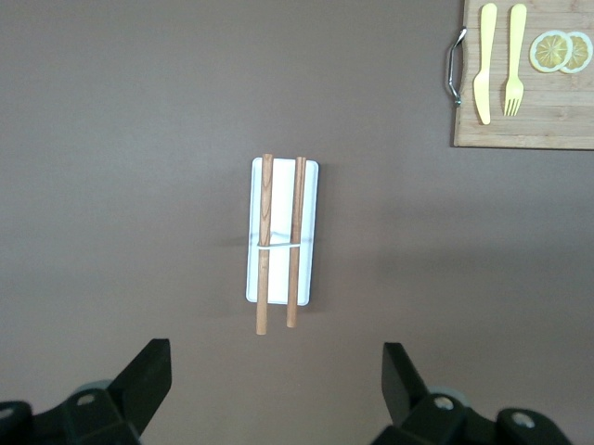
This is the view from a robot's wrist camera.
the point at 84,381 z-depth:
63.6 cm
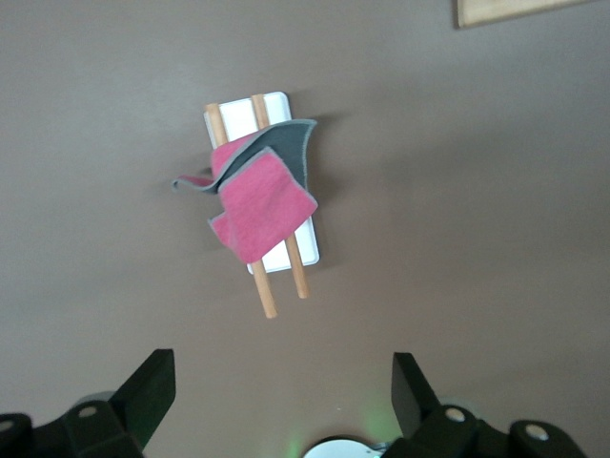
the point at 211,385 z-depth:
62.1 cm
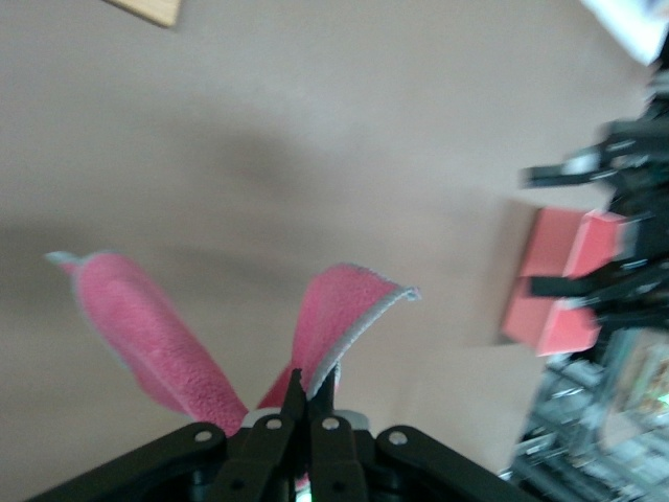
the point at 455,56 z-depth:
64.3 cm
